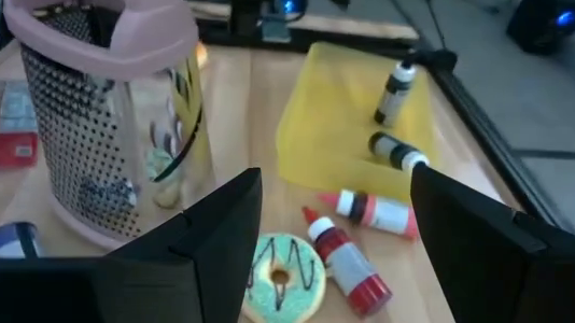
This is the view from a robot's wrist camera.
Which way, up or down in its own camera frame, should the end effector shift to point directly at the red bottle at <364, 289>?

Down

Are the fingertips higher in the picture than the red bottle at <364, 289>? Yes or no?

Yes

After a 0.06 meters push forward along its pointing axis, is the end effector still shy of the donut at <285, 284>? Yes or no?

Yes

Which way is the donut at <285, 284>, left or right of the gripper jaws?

Left

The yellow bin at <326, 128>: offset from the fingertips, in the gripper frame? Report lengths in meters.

0.011 meters right, then 0.128 meters down, then 0.383 meters forward

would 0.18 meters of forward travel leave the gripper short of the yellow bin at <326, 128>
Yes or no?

Yes

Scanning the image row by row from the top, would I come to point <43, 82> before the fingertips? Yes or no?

Yes

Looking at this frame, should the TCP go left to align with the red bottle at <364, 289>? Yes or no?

No

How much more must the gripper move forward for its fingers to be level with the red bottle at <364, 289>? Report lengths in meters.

0.137 meters

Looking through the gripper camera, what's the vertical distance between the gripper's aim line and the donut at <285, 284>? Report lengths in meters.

0.177 meters down

